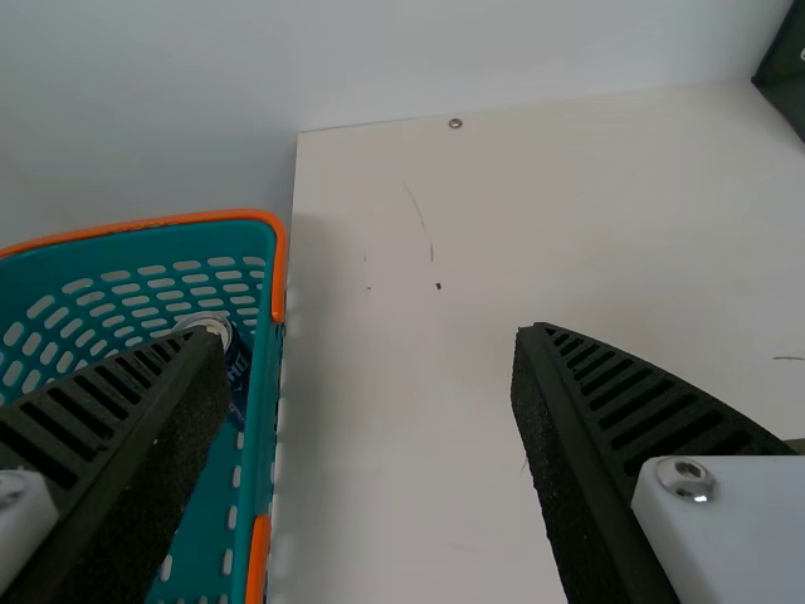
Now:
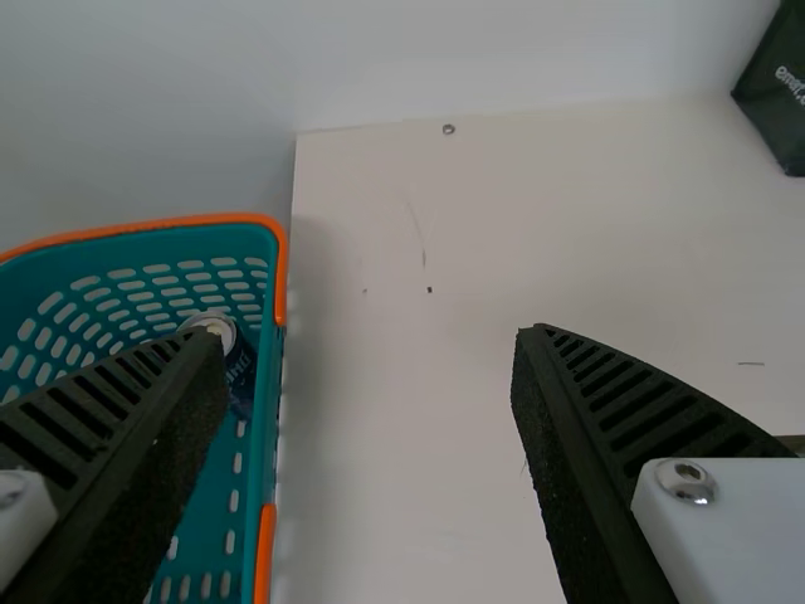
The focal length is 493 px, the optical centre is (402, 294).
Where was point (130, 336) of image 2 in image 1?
[125, 344]
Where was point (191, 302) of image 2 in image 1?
[189, 306]
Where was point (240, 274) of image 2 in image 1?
[239, 275]
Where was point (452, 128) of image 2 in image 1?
[459, 123]
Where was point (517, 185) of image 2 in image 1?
[528, 178]
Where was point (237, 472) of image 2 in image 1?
[235, 486]
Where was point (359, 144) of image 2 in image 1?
[362, 140]
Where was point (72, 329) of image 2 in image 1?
[63, 335]
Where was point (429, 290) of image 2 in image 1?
[438, 286]
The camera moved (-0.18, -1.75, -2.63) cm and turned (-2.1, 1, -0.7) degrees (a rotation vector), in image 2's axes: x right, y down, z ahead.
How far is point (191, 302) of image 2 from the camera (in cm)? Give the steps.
Match in image 1: (189, 306)
Lens distortion: small
Without the rotation = (189, 306) rotated by (2.1, -1, 0.7) degrees = (179, 285)
Parallax in y = 285 - 302 = -17 px
Pixels from centre = 285 - 294 = -9 px
Depth = (focal length * move down - pixels from centre * move ahead) / parallax = (493 * (-1.75) - (-9) * (-2.63)) / (-17) = (-862.75 - 23.67) / (-17) = -886.42 / (-17) = 52.1 cm
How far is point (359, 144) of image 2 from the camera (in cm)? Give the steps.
Match in image 1: (362, 140)
Lens distortion: small
Without the rotation = (362, 140) rotated by (2.1, -1, 0.7) degrees = (355, 119)
Parallax in y = 119 - 144 = -25 px
Pixels from centre = 119 - 294 = -175 px
Depth = (focal length * move down - pixels from centre * move ahead) / parallax = (493 * (-1.75) - (-175) * (-2.63)) / (-25) = (-862.75 - 460.25) / (-25) = -1323 / (-25) = 52.9 cm
